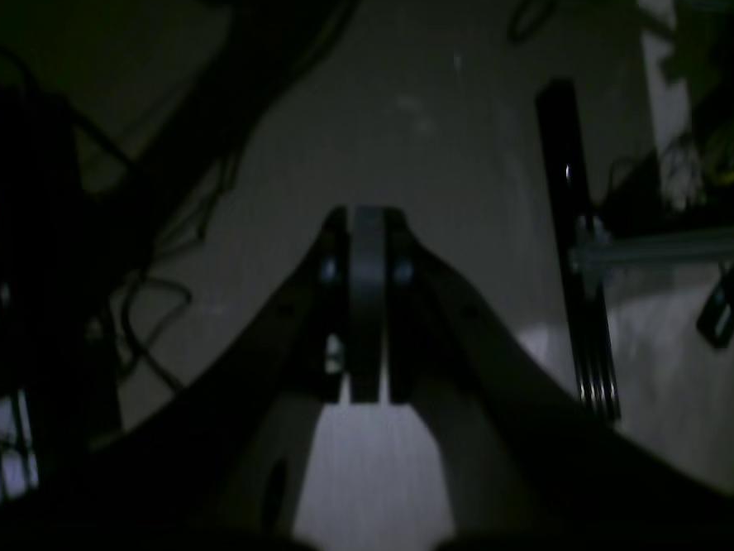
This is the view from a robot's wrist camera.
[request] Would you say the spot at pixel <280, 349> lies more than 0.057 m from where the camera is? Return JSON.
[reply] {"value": true}
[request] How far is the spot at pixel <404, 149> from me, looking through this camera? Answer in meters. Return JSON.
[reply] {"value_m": 0.584}
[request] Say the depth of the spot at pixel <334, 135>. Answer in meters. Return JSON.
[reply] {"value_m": 0.559}
